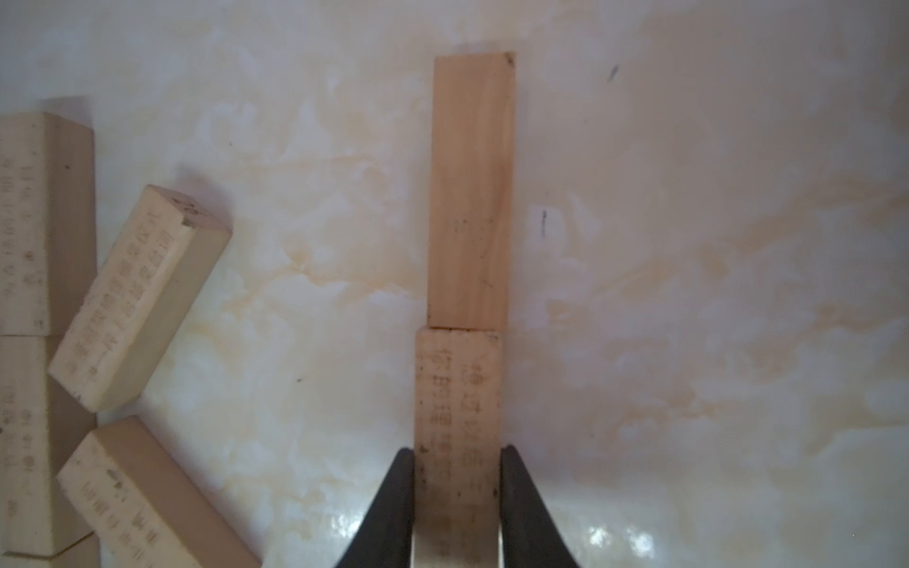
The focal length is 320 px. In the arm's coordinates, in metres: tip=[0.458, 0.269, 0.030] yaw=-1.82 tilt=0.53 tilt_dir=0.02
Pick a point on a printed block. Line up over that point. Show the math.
Printed block: at (457, 394)
Going straight down, the gripper lands at: (452, 466)
Offset right in the image ≈ 0.002 m
Offset up in the image ≈ 0.021 m
Image right, in the arm's axes = (cos(yaw), sin(yaw)) = (cos(-1.82), sin(-1.82)) = (-0.247, -0.969)
Image up, in the arm's axes = (-sin(yaw), cos(yaw)) = (0.969, -0.247)
Move = offset right * image right + offset up * image up = 0.002 * (-0.247, -0.969) + 0.021 * (0.969, -0.247) = (0.020, -0.007) m
Target = tip + move = (0.458, 0.269) + (0.020, -0.007) = (0.478, 0.262) m
Distance to move = sqrt(0.020^2 + (-0.007)^2) = 0.021 m
Lined up before the move (within 0.02 m)? 0.021 >= 0.02, so no
